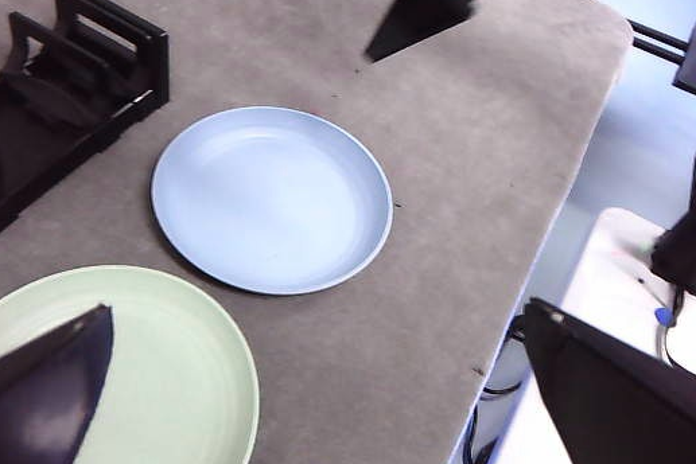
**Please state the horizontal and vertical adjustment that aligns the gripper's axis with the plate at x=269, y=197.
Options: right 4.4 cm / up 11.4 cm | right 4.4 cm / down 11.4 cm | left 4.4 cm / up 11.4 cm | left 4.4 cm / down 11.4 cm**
left 4.4 cm / down 11.4 cm

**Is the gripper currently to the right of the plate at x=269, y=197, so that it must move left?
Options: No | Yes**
Yes

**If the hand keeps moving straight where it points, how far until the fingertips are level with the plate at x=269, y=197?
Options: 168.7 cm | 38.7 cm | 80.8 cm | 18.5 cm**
38.7 cm

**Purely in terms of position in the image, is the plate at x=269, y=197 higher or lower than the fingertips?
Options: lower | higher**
higher

